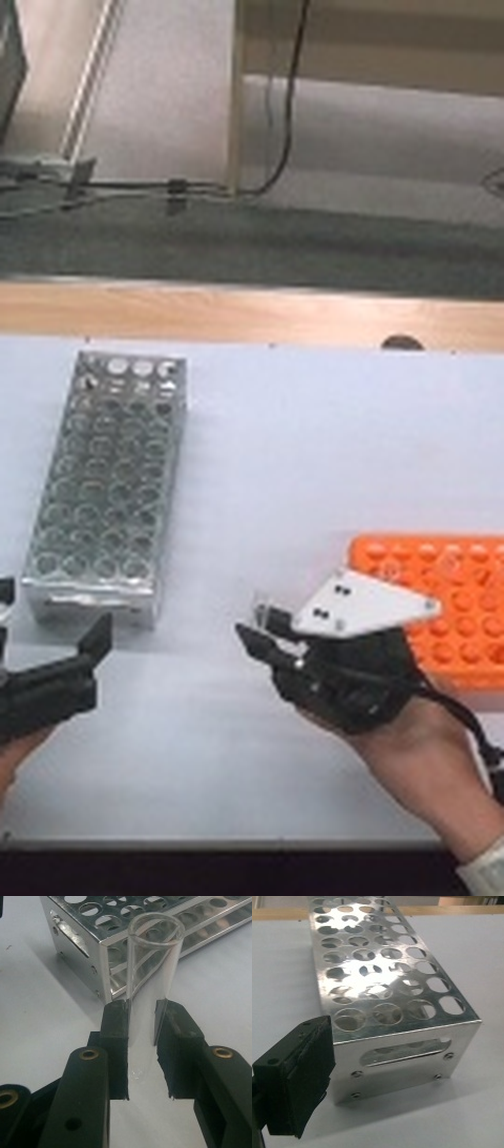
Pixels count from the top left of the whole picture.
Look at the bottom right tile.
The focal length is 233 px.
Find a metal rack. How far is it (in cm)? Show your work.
Pixel: (391, 992)
Edges: (321, 1000), (453, 983)
Size in pixels = sqrt((453 - 321)^2 + (1000 - 983)^2) = 133 px
Physical size ≈ 9.8 cm
Distance = focal length * physical size / size in pixels = 233 * 9.8 / 133 = 17.2 cm
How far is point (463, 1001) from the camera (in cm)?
16.8
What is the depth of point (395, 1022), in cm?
14.4
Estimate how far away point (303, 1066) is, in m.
0.071
